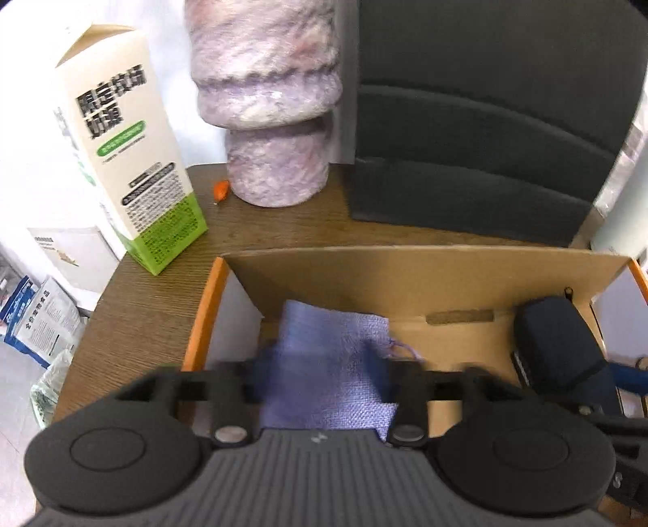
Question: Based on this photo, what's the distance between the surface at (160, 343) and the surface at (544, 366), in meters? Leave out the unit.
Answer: 0.279

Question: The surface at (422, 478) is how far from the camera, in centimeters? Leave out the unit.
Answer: 4.5

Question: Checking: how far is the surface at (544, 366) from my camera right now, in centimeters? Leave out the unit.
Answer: 15.4

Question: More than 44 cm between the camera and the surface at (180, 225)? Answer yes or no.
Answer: no

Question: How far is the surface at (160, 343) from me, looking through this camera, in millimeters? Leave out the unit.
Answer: 208

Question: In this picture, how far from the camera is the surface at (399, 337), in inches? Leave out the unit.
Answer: 8.0

